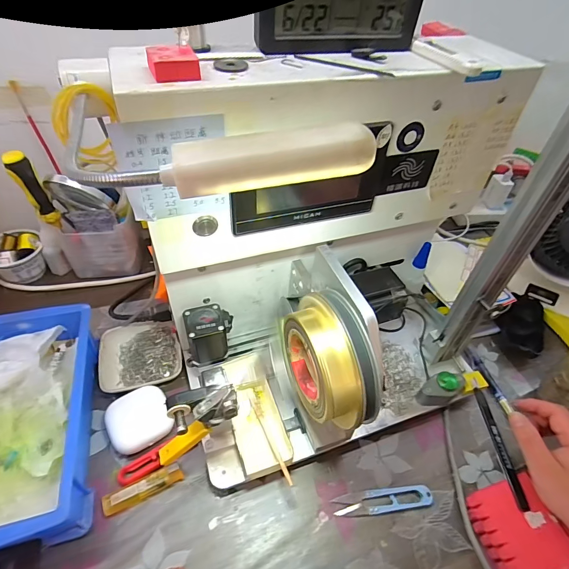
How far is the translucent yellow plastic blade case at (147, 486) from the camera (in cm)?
37.6
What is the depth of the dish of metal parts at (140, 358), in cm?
47.3
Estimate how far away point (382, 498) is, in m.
0.376
